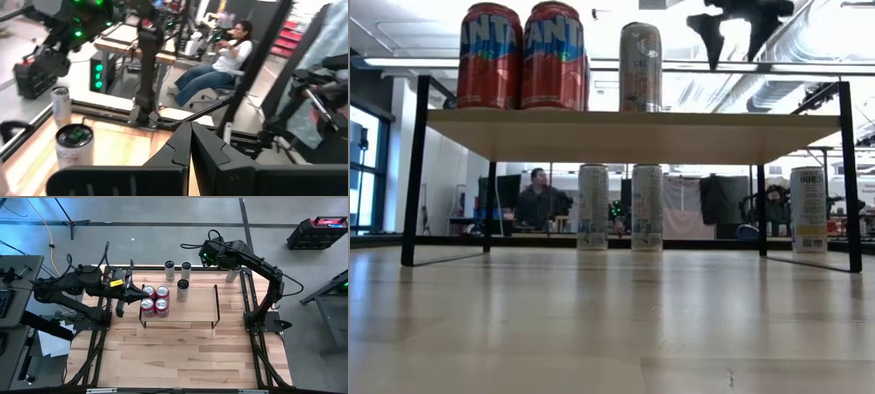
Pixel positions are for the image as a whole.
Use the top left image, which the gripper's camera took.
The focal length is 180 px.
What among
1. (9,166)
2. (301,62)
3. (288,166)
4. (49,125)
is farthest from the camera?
(301,62)

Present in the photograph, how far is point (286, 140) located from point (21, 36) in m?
4.762

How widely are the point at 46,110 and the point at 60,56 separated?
49.3cm

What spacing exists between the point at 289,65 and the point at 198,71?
130.8 centimetres

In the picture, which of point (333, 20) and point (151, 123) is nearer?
point (151, 123)

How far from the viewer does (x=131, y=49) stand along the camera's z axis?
1618mm

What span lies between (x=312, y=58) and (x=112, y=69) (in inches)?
90.99

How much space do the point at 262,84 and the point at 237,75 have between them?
2246 mm

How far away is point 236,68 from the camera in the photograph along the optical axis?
2.104 metres

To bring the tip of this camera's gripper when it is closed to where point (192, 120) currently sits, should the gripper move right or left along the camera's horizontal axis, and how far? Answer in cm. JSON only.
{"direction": "right", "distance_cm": 6.6}

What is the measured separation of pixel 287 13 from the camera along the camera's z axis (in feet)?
1.787

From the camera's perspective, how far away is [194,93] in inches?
89.15

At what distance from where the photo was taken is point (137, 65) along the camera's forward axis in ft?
8.776

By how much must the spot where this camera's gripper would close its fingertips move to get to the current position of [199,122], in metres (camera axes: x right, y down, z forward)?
(0.113, 0.094, 0.772)

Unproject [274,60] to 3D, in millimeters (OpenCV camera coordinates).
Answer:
(2670, -1036, 4684)

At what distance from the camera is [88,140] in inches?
10.87

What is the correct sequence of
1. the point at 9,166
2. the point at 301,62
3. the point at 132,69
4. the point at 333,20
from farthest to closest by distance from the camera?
the point at 132,69
the point at 301,62
the point at 333,20
the point at 9,166

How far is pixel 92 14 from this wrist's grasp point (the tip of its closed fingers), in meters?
0.290

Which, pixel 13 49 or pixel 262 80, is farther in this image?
pixel 262 80

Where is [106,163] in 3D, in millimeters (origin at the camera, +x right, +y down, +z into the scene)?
(-228, 214, 585)

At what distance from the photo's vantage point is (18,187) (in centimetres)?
46.2

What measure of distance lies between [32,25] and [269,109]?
4.996 m

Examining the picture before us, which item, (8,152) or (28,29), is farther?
(28,29)

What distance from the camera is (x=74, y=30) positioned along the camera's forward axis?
32.4 centimetres

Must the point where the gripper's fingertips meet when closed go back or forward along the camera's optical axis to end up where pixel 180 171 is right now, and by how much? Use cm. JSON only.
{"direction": "back", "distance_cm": 7.5}

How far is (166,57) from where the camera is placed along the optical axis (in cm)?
164.1

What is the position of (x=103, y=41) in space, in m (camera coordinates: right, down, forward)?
(-0.661, -0.533, 1.619)
